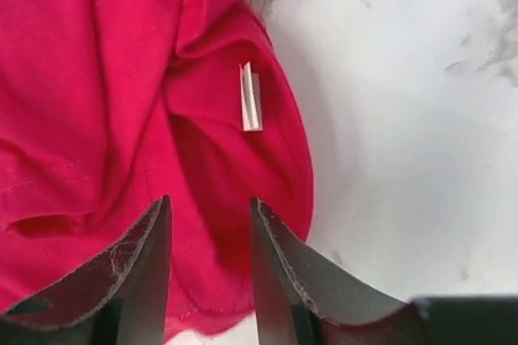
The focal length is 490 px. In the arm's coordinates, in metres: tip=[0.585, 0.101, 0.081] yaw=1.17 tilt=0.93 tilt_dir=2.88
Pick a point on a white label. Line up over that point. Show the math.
White label: pixel (249, 95)
Spot straight below the gripper: (234, 201)
Gap right in the image ≈ 0.007 m
Gap up in the image ≈ 0.043 m
Image right, in the arm's axes = (cos(yaw), sin(yaw)) = (cos(1.17), sin(1.17)) = (0.390, 0.921)
Image up, in the arm's axes = (-sin(yaw), cos(yaw)) = (-0.921, 0.390)
Move = gap right * image right + gap up * image up = 0.007 * (0.390, 0.921) + 0.043 * (-0.921, 0.390) = (-0.037, 0.023) m
Target = tip + move = (0.585, 0.101) + (-0.037, 0.023) = (0.548, 0.124) m
Length of the move = sqrt((-0.037)^2 + 0.023^2) = 0.044 m
Lined up already (within 0.02 m)? 0.044 >= 0.02, so no
